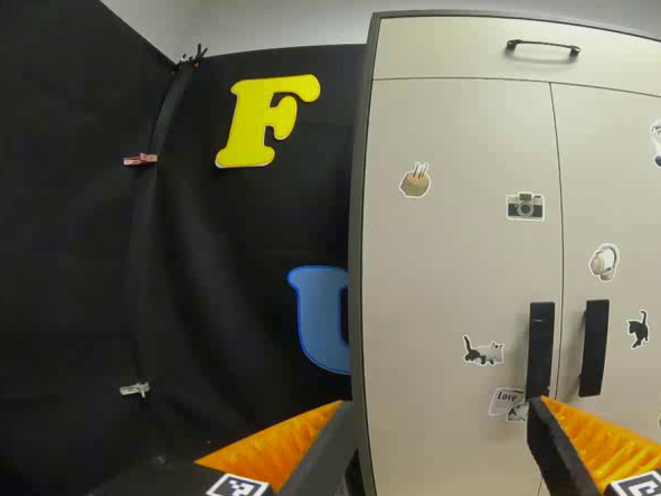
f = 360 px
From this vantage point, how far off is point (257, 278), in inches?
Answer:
36.3 in
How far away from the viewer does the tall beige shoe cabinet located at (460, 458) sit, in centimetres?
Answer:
41.6 cm
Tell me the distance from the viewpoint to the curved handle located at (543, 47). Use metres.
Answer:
0.393 m
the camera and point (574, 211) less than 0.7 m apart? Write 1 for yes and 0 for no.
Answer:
1
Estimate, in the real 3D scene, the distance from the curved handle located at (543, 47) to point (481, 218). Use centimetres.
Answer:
32.4 cm
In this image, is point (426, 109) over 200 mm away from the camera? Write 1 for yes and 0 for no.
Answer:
1
